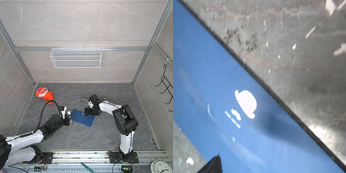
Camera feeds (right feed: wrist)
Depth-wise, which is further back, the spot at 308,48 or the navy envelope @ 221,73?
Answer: The navy envelope @ 221,73.
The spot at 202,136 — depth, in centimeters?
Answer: 16.7 cm.
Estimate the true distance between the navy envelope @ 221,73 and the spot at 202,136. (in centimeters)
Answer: 7.0 cm.
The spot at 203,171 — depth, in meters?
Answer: 0.089 m.
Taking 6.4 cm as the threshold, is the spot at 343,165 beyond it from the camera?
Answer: Yes.
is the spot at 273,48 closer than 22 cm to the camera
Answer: Yes.
